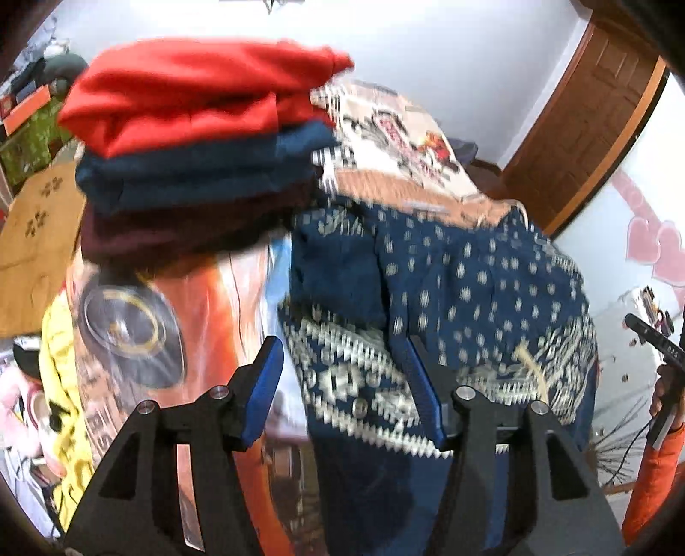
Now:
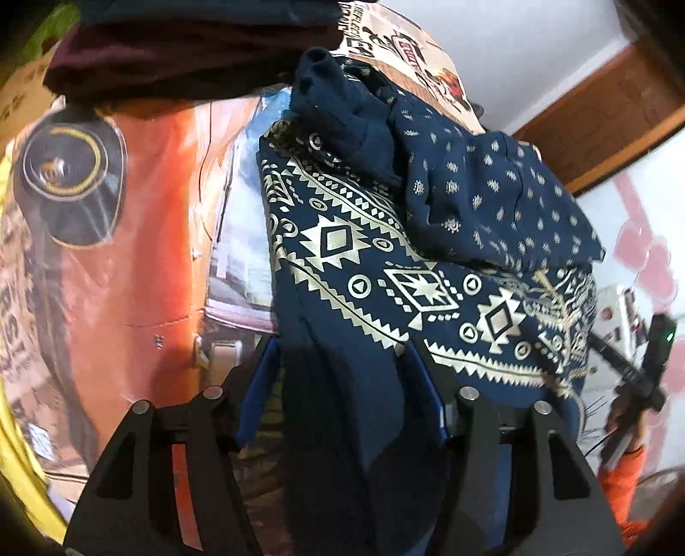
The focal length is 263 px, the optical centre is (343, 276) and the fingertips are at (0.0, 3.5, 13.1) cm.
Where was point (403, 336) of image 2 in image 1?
[391, 437]
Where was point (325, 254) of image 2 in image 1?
[335, 394]
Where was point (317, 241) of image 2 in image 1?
[329, 385]
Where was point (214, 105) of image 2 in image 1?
[233, 261]
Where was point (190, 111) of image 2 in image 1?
[215, 270]
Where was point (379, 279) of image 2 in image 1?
[372, 401]
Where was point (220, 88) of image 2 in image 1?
[233, 239]
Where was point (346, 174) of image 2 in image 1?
[344, 321]
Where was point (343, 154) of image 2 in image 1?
[340, 311]
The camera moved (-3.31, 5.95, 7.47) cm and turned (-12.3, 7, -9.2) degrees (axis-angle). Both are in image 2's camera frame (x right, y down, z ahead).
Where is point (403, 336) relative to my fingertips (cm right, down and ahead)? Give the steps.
In image 1: (391, 437)
Lens distortion: large, but it mostly cancels out here
Without the rotation = (391, 437) rotated by (12.3, -7, 9.2) degrees = (336, 369)
Parallax in x = 336 - 403 = -67 px
Pixels from centre = 336 - 343 = -7 px
Depth = (focal length * move right - pixels from centre * move ahead) / parallax = (263 * (-3.31) - (-7) * 7.47) / (-67) = (-870.53 - (-52.29)) / (-67) = -818.24 / (-67) = 12.2 cm
Right of the camera ~ 2.9 cm
Down from the camera ~ 2.9 cm
Offset = (right, down, depth) - fingertips = (2.9, 2.9, 12.2) - (0.0, 3.5, 13.1) = (2.9, -0.6, -0.9) cm
Between the fingers? maybe
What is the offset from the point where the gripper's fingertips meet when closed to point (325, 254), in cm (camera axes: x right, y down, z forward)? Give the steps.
In image 1: (335, 394)
Lens distortion: too large to triangulate
Depth by eye ~ 14.1 cm
Right of the camera = (x - centre x) * depth / focal length = (325 - 343) * 14.1 / 263 = -1.0 cm
Down from the camera = (y - centre y) * depth / focal length = (254 - 276) * 14.1 / 263 = -1.2 cm
Offset = (right, down, depth) - fingertips = (-1.0, -1.2, 14.1) - (0.0, 3.5, 13.1) = (-1.0, -4.7, 1.0) cm
Between the fingers? no
